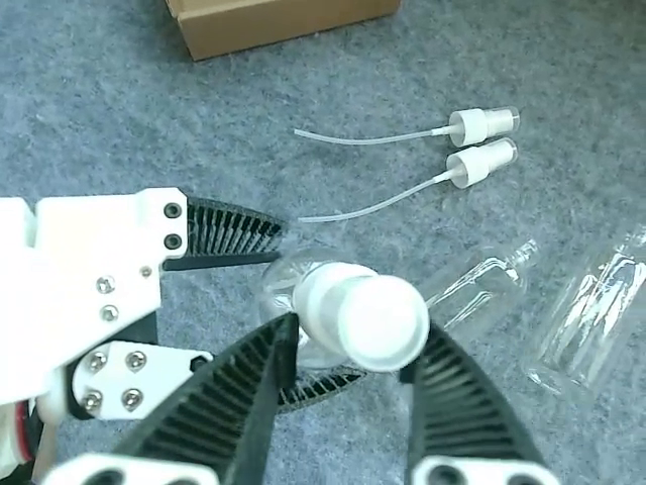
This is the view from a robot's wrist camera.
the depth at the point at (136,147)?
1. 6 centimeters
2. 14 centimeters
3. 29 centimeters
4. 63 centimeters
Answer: 3
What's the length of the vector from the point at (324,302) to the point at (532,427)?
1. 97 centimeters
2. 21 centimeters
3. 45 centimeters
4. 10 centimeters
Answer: 2
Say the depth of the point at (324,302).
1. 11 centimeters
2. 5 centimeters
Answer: 1
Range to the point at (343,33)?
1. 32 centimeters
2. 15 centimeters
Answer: 1
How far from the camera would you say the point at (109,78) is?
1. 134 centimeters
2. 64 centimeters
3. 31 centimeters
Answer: 3
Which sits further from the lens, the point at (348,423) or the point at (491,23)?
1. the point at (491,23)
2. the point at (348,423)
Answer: 1
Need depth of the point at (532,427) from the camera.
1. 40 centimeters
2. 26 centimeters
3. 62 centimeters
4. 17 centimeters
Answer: 2
